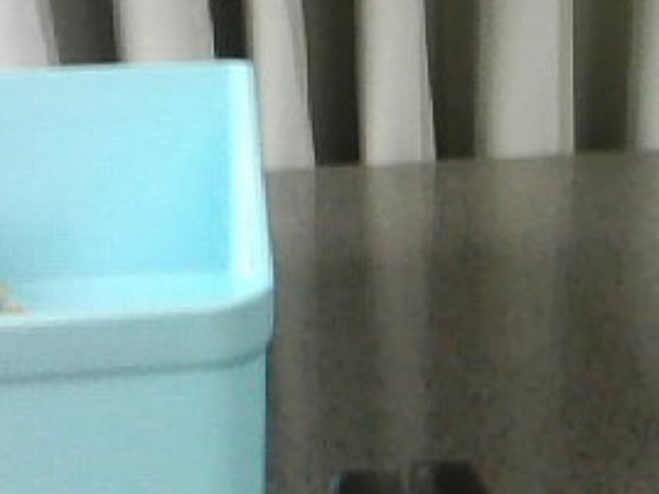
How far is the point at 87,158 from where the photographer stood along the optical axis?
0.58m

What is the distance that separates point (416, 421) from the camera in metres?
0.44

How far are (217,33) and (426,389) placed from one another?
380 mm

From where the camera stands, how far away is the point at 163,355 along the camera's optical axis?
27.6 cm

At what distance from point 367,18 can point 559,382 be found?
1.170 ft

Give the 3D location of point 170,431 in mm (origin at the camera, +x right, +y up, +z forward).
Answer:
(-36, -43, 284)

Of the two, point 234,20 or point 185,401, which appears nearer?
point 185,401

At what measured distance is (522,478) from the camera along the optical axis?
0.39 meters

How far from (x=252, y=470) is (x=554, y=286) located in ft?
0.97

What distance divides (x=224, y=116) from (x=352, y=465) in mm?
222

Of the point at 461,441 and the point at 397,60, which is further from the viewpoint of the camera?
the point at 397,60

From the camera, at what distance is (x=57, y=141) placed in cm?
57.3

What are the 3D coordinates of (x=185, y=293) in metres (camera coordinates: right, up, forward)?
(-0.067, -0.022, 0.569)

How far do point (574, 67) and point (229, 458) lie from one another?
539 millimetres

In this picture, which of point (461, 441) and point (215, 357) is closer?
point (215, 357)

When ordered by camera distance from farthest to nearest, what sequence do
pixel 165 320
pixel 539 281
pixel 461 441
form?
pixel 539 281 > pixel 461 441 > pixel 165 320

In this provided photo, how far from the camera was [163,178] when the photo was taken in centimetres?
58.3

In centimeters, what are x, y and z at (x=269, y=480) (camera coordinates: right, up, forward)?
(-2.0, -7.7, 40.3)

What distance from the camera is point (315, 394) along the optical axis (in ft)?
1.52

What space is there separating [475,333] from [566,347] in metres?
0.04

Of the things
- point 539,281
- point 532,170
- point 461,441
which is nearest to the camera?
point 461,441

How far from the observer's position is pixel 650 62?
0.76 m

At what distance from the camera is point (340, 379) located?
1.558ft
